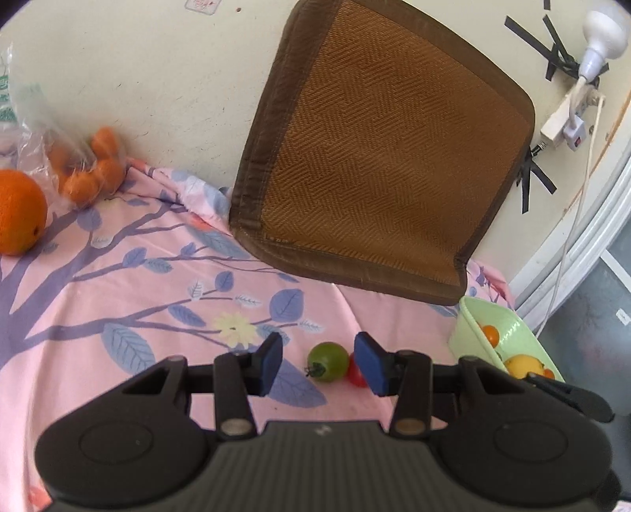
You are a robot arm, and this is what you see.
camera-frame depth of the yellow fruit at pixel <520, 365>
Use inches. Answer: I'd say 10.2in.
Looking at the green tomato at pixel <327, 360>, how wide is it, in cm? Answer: Roughly 2.9cm.
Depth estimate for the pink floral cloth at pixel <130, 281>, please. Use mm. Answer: It's about 180mm away.
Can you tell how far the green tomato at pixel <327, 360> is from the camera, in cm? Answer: Roughly 18.9cm from the viewpoint.
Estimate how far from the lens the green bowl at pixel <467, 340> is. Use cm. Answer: It's roughly 28.1cm from the lens.
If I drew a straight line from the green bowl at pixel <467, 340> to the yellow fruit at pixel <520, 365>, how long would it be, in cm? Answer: Roughly 7.3cm.
